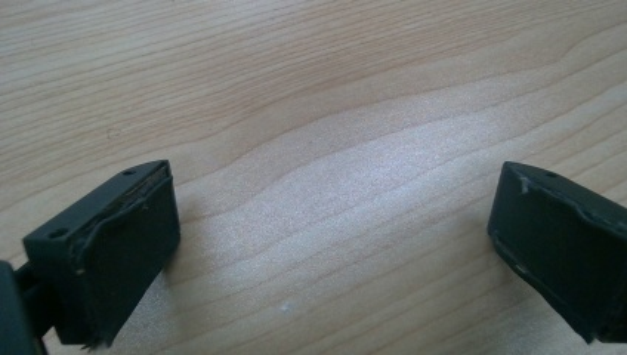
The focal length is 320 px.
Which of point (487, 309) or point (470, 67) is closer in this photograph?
point (487, 309)

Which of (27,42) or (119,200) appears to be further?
(27,42)

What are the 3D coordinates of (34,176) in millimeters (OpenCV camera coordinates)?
(-92, 0, 105)

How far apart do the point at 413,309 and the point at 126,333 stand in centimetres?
8.3

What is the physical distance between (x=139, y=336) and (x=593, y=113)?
0.172m

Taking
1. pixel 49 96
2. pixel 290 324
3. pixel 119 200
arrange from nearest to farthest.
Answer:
pixel 119 200, pixel 290 324, pixel 49 96

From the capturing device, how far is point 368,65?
0.411 feet

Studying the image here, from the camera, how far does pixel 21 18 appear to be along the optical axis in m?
0.127

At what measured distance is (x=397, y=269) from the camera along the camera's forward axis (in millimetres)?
98

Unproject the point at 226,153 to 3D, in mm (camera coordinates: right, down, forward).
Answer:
(-30, -8, 110)

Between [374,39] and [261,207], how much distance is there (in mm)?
82

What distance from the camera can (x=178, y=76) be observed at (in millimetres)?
121

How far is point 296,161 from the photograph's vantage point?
0.361ft

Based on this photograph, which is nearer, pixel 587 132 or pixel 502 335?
pixel 502 335

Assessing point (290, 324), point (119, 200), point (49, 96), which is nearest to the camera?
point (119, 200)

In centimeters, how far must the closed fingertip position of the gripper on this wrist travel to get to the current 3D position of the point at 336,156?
1.0

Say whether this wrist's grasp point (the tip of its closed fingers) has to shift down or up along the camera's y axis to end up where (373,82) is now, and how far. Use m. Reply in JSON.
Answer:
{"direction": "up", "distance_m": 0.039}

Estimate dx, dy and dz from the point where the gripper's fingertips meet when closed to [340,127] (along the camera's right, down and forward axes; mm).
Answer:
(0, -20, 4)

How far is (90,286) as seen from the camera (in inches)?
2.22

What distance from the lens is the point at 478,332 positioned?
9.3cm

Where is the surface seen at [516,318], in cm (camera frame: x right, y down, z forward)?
(6.0, 4.2, 9.4)

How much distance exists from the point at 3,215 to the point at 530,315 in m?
0.165

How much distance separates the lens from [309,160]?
0.110m

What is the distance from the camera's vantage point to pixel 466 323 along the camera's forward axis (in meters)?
0.094

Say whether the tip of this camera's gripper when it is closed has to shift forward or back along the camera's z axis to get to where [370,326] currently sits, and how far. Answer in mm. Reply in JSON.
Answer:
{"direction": "back", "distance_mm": 19}

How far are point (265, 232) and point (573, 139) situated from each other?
115 mm

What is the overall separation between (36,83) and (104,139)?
37mm
